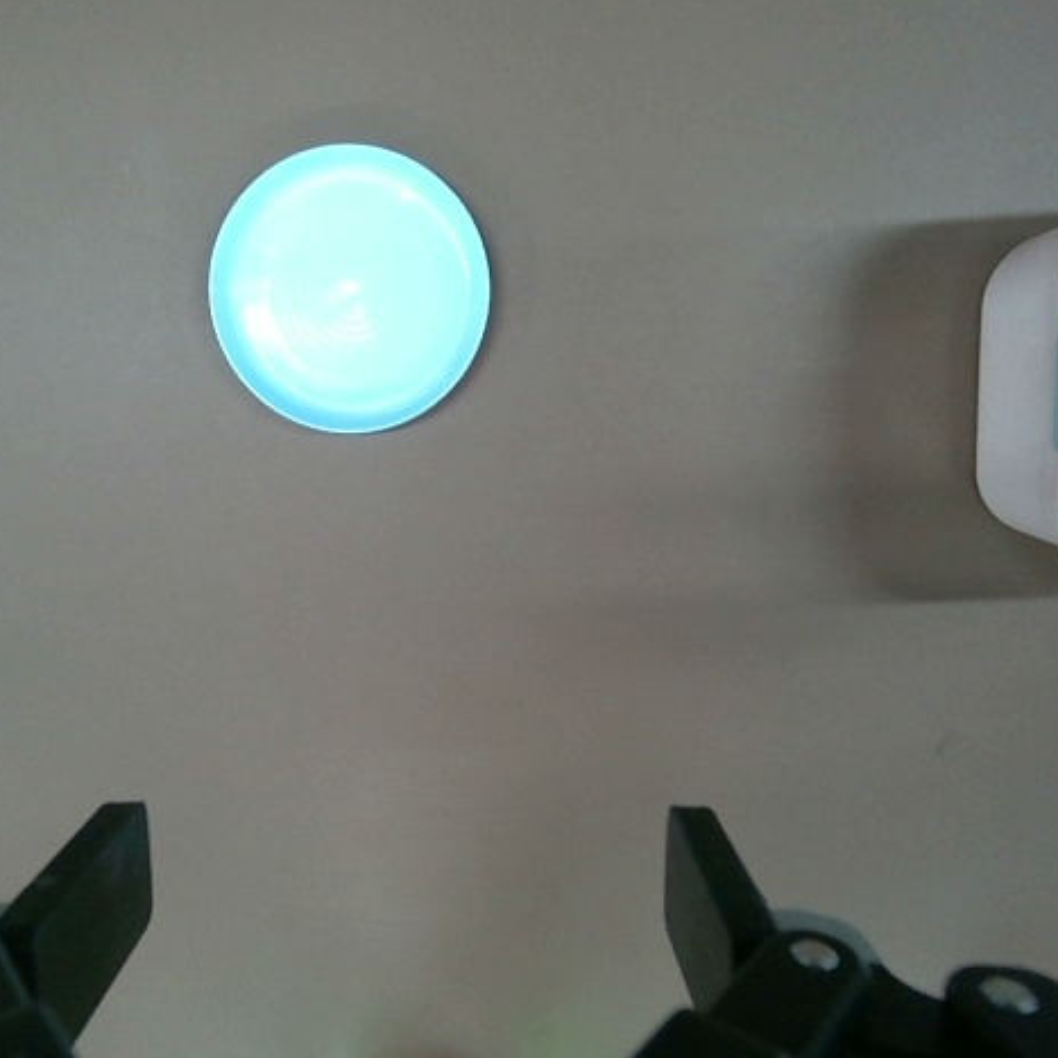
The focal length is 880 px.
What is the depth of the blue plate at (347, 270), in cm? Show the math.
Physical span ≈ 18.4 cm
Opposite edges: (348, 146), (348, 431)
Span in pixels = 431 - 146 = 285 px
Distance from the camera = focal length × physical span / span in pixels = 880 × 18.4 / 285 = 56.8 cm
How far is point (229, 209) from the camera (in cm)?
58.5
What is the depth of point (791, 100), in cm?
56.8
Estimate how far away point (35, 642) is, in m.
0.632
